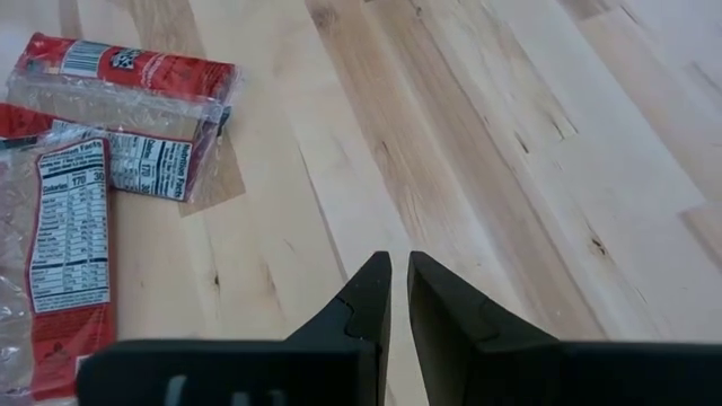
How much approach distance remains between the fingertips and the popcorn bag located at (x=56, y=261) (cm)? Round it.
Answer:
10
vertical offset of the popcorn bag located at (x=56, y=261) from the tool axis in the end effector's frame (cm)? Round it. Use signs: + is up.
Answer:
-5
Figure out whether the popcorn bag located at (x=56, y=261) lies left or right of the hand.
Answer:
left
